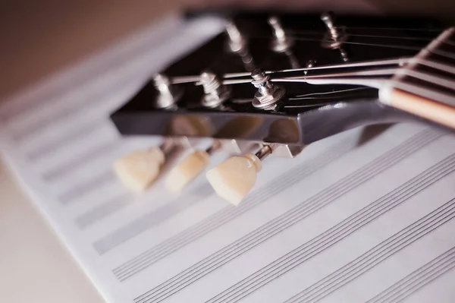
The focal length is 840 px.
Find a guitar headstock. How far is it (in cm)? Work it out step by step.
Location: (262, 93)
Edges: (118, 163), (437, 26)
Span in the image = sqrt((437 - 118)^2 + (163 - 26)^2) = 347 px
Real span: about 16.6 cm
Depth = focal length * real span / span in the image = 840 * 16.6 / 347 = 40.2 cm
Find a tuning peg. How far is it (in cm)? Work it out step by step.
Location: (236, 175)
Edges: (216, 192), (271, 148)
Span in the image = sqrt((271 - 216)^2 + (192 - 148)^2) = 70 px
Real span: about 3.2 cm
Depth = focal length * real span / span in the image = 840 * 3.2 / 70 = 38.4 cm
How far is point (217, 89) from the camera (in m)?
0.405
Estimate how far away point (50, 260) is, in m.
0.412
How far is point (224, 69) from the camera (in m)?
0.433
